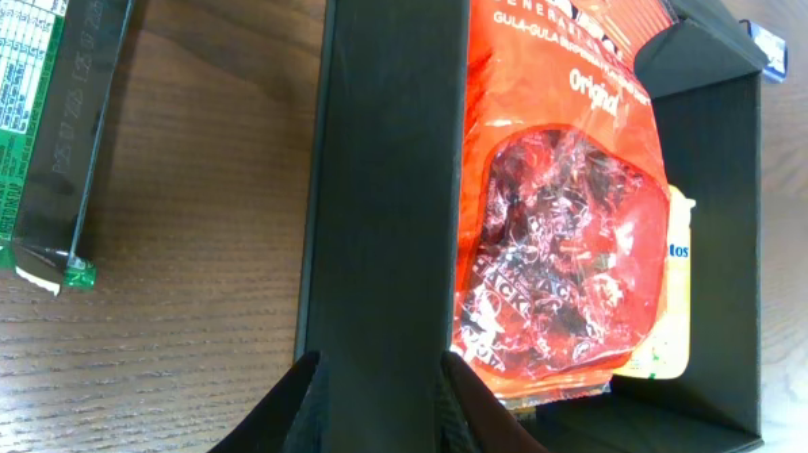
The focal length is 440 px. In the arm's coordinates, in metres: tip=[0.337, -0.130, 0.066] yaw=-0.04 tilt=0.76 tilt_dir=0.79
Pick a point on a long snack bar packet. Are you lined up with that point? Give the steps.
Long snack bar packet: at (15, 189)
Spot straight below the gripper: (259, 325)
Gap right in the picture ≈ -0.071 m
Gap up in the picture ≈ 0.041 m
Picture right, in the arm's axes = (cos(yaw), sin(yaw)) = (cos(-0.04), sin(-0.04)) = (0.999, -0.040)
Picture up, in the arm's axes = (-sin(yaw), cos(yaw)) = (0.040, 0.999)
Move = gap right × picture right + gap up × picture up = -0.071 × (0.999, -0.040) + 0.041 × (0.040, 0.999) = (-0.069, 0.044) m
New position = tip + move = (0.337, -0.130) + (-0.069, 0.044) = (0.268, -0.086) m
Length of the move = √((-0.069)² + 0.044²) = 0.082 m
Lined up (within 0.02 m)? 0.082 ≥ 0.02, so no
